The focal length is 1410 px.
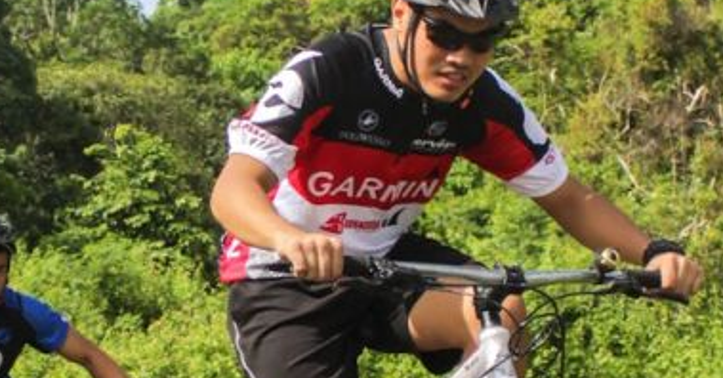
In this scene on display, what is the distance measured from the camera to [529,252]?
22258mm

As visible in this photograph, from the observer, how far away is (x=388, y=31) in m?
3.81

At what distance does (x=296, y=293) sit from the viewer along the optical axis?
3.93 meters

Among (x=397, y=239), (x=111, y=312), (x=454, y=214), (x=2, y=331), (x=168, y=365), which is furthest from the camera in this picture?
(x=454, y=214)

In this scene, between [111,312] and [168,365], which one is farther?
[111,312]

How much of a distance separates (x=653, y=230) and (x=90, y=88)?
18.9m

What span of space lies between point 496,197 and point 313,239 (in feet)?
87.8

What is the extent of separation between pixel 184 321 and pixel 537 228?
9420mm

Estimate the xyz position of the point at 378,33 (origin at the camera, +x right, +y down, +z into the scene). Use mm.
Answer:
(45, -419, 3825)

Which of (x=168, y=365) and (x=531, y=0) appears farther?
(x=531, y=0)

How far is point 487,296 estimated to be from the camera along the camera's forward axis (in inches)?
136

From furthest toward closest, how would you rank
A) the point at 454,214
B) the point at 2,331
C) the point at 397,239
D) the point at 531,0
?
the point at 531,0, the point at 454,214, the point at 2,331, the point at 397,239

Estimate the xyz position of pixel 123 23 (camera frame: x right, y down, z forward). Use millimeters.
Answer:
(-7861, -5451, 46079)

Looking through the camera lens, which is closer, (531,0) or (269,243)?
(269,243)

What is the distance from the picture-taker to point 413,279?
334cm

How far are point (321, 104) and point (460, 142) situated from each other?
483 mm

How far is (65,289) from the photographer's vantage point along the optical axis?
20.5m

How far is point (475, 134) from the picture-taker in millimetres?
3984

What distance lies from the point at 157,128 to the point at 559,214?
33.6 m

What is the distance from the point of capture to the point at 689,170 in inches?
1153

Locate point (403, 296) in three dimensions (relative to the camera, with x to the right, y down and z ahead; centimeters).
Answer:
(12, 30, 400)

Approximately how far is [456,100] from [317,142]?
0.39 m

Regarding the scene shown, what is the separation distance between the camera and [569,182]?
4132 mm
